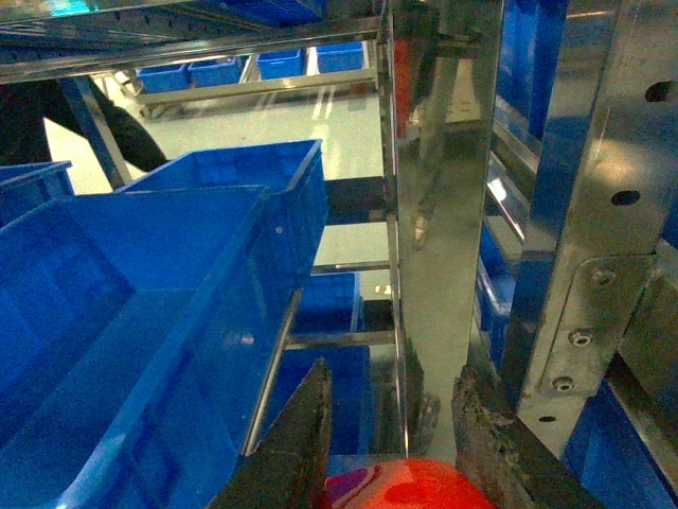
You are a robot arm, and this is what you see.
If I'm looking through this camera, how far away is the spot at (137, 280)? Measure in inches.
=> around 26 in
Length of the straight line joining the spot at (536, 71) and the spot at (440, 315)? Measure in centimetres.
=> around 47 cm
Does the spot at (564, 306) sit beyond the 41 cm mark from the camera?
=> no
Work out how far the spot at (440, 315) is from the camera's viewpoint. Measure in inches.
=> around 9 in
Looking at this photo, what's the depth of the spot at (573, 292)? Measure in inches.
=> around 10 in
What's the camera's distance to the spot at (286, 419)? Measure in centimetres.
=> around 8 cm
